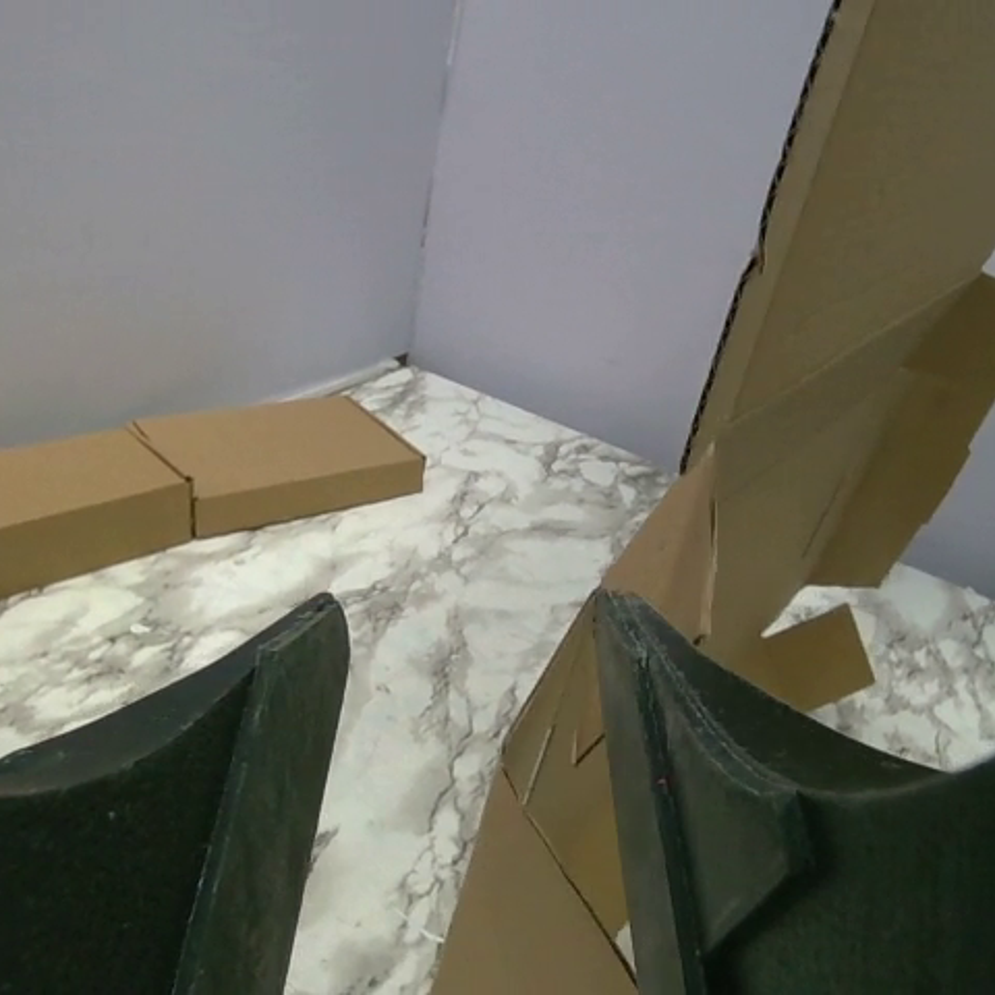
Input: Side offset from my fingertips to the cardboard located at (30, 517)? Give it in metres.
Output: 0.276m to the left.
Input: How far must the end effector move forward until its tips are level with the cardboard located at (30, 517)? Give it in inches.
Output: Roughly 8.8in.
